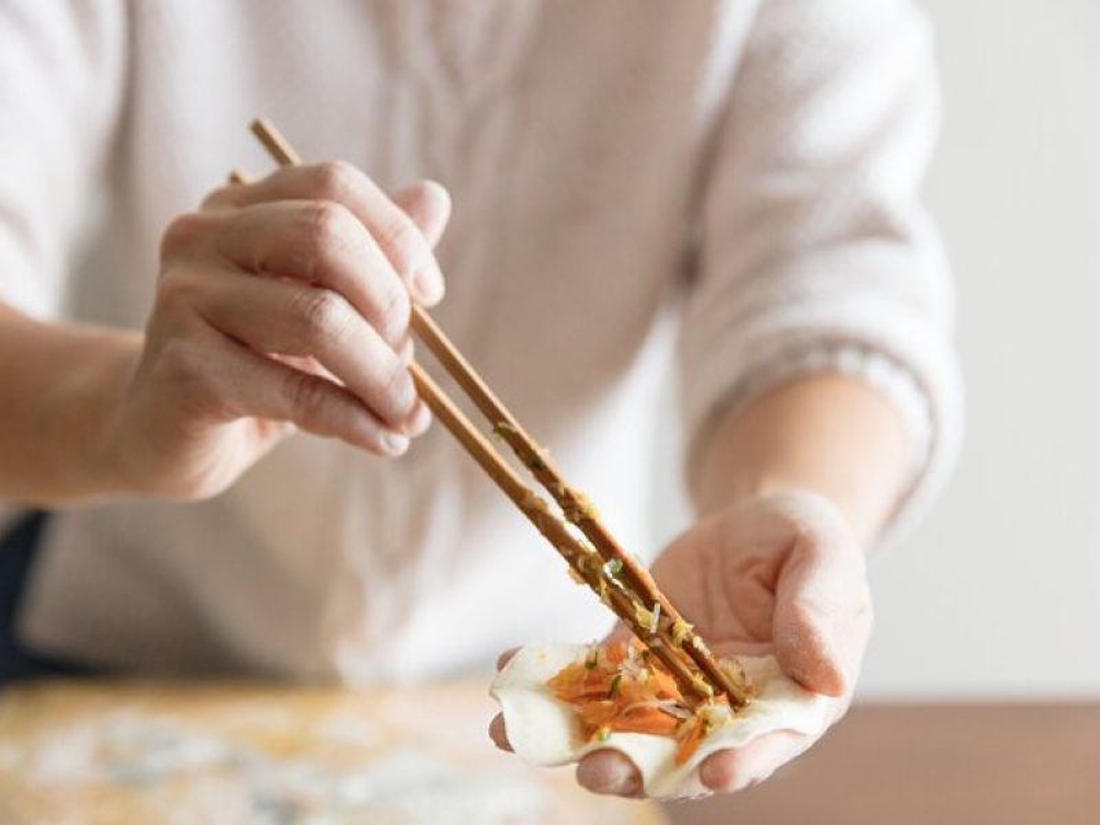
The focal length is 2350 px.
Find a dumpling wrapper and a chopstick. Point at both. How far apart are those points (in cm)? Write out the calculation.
Dumpling wrapper: at (649, 752), depth ≈ 65.2 cm
Chopstick: at (572, 502), depth ≈ 68.1 cm
Gap in the image plane ≈ 7.2 cm
Depth gap = 68.1 - 65.2 = 2.9 cm
Straight-line distance = √(gap in the image plane² + depth gap²) = √(7.2² + 2.9²) = 7.8 cm
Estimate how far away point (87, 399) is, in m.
0.794
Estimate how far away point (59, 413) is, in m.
0.802
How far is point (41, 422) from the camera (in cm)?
80.8
